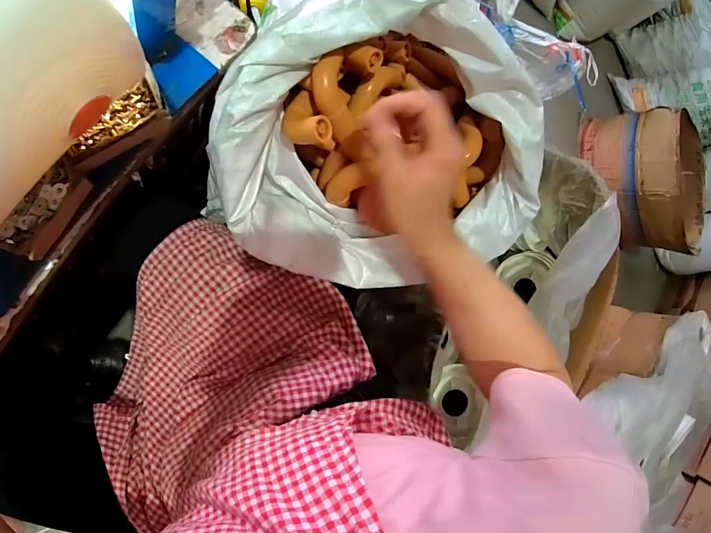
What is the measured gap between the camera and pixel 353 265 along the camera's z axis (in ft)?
1.574

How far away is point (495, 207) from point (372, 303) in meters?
0.327

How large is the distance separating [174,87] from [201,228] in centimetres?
19.1

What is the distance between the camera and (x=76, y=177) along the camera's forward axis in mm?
279

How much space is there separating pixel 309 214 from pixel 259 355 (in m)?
0.178

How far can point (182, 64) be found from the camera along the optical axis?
0.355 m

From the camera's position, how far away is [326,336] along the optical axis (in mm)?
483

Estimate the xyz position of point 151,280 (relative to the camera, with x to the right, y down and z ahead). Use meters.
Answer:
(-0.250, 0.019, 0.461)

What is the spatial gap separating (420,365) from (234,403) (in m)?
0.338

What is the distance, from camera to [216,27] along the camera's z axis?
0.376m

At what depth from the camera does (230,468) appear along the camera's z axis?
0.290 meters

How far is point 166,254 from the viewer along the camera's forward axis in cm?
45.9

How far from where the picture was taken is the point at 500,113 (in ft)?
1.400

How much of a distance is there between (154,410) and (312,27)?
0.482 m

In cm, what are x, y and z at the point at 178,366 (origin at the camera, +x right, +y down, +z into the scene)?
(-22.8, 13.5, 49.1)

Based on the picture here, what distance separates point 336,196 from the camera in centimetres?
42.8

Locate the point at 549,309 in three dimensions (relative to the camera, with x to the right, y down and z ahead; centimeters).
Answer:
(38.4, 8.4, 73.1)

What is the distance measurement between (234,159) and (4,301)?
0.283 m
